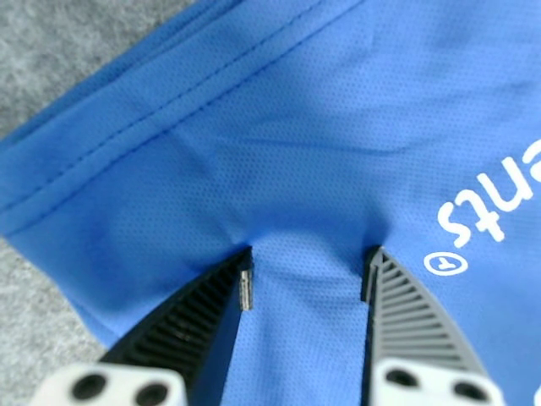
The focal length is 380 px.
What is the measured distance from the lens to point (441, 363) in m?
0.08

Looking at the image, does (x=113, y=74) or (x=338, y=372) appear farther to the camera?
(x=338, y=372)

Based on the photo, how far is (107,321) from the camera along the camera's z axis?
12.6cm

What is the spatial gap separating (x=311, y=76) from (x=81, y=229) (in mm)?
82

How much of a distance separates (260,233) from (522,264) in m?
0.10

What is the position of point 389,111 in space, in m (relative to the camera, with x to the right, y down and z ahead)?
(0.037, -0.026, 0.115)

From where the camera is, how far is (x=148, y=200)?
0.12 m

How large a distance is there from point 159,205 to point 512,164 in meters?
0.11

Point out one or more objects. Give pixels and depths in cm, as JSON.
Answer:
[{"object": "blue shirt", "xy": [339, 128], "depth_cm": 11.4}]

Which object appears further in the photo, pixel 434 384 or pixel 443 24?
pixel 443 24

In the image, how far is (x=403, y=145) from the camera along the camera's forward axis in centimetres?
11.9

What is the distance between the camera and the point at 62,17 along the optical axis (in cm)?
10.2

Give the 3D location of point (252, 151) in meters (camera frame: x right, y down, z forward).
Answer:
(-0.004, -0.014, 0.114)

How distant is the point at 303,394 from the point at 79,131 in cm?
12.3

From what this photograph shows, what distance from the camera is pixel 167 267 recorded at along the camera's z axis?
124 millimetres

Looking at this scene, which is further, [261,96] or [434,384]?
[261,96]

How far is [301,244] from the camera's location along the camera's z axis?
12.8 centimetres

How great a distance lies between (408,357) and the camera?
0.264ft
